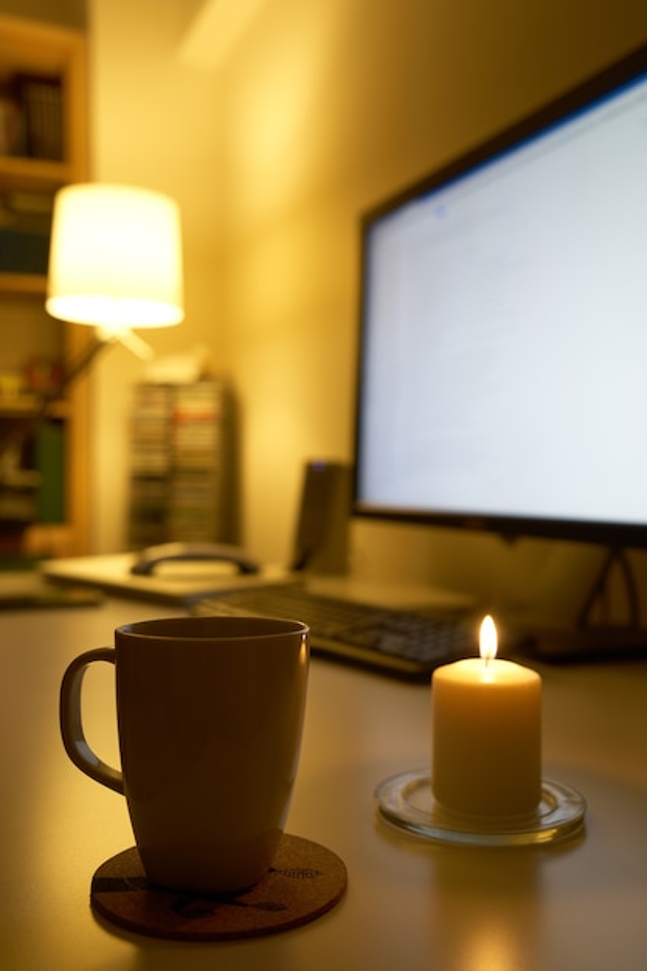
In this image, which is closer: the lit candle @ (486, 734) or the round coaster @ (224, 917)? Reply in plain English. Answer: The round coaster, I think.
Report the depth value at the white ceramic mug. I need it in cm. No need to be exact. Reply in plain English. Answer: Close to 68 centimeters.
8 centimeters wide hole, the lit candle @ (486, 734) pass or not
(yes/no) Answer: yes
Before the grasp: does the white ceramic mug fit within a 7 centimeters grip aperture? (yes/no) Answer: no
